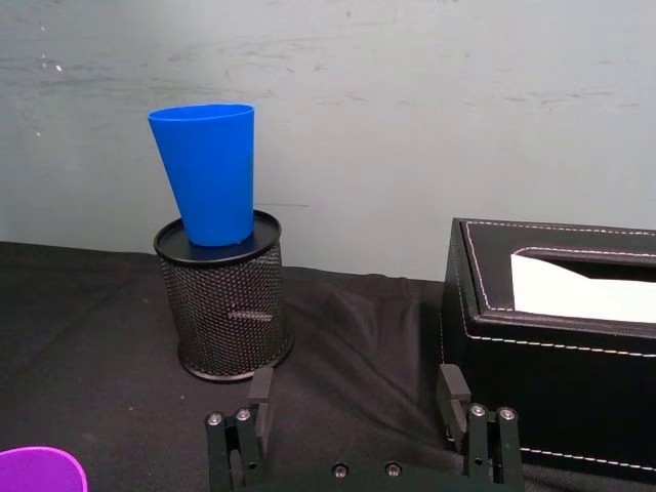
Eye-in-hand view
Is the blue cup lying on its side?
No, the blue cup is standing upright.
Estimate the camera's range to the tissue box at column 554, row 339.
18.1 centimeters
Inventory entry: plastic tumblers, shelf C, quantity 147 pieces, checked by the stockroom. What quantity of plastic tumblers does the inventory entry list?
The entry lists 147 pieces.
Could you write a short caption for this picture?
A robot gripper faces a blue cup perched on a black mesh cylinder, with a black tissue box nearby.
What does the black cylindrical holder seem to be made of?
It seems to be made of metal mesh.
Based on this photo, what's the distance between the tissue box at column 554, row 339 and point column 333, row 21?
54.4 centimeters
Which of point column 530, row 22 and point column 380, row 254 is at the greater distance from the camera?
point column 380, row 254
